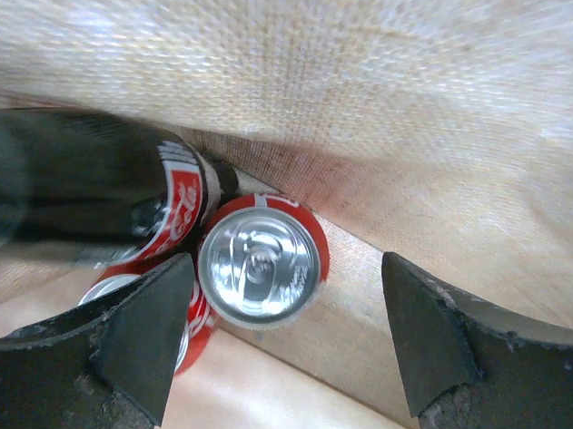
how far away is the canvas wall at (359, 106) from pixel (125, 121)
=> roughly 77 mm
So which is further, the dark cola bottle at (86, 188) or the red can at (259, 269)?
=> the red can
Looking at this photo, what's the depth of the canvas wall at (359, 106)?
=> roughly 101 mm
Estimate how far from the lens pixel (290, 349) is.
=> roughly 271 mm
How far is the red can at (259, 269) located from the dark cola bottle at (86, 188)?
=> roughly 77 mm
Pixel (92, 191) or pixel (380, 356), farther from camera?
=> pixel (380, 356)
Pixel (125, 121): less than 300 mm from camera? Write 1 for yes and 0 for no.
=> 1
